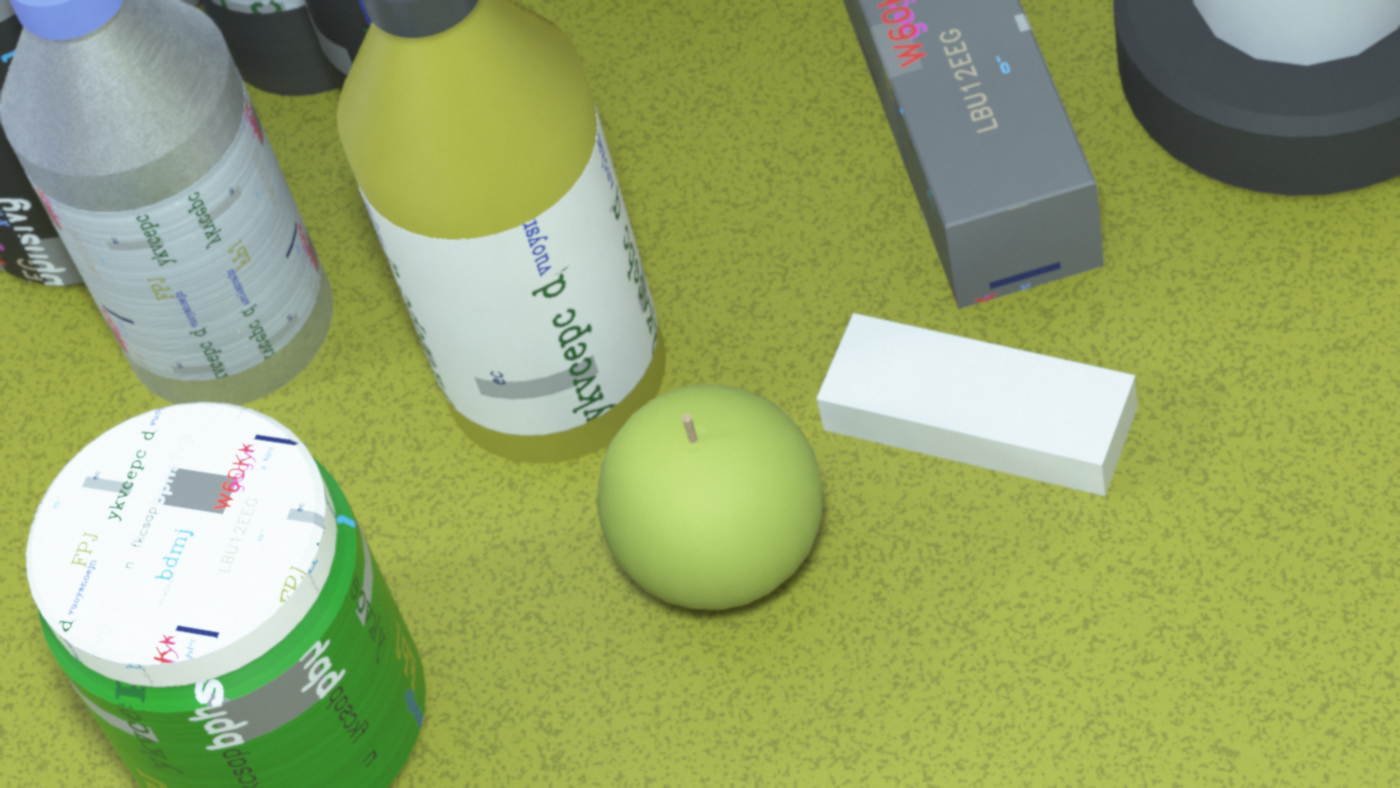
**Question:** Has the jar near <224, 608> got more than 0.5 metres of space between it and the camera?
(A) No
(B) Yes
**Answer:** B

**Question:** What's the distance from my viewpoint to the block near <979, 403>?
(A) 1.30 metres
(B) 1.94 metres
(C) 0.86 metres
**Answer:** C

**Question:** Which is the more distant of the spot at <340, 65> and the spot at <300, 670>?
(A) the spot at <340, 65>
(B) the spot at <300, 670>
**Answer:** A

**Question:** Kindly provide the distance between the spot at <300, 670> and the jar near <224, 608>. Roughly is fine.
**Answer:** 0.03 metres

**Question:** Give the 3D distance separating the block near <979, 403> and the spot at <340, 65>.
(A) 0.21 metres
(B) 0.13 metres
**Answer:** A

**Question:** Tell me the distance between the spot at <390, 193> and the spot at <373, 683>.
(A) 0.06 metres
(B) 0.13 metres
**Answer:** B

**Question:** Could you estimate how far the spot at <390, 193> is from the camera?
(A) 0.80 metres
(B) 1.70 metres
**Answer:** A

